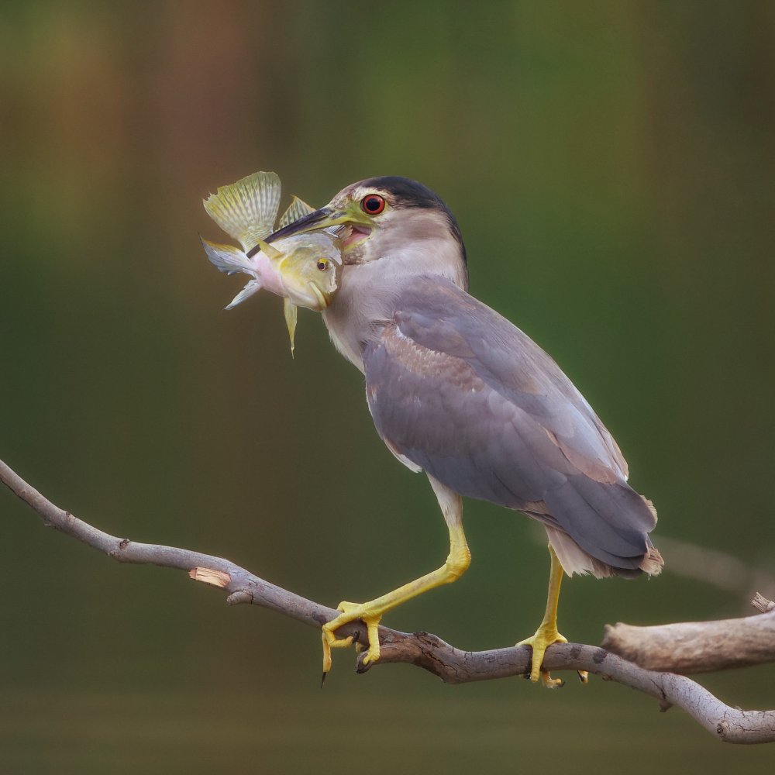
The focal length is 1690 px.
Point (405, 303) lies at roughly 1.38 m from the camera.
The distance between the lens and the fish @ (277, 259) is 1.35 m.
The distance of the fish @ (277, 259) from point (426, 656) is about 0.35 m.
The image puts the night heron at a depth of 1.31 m.
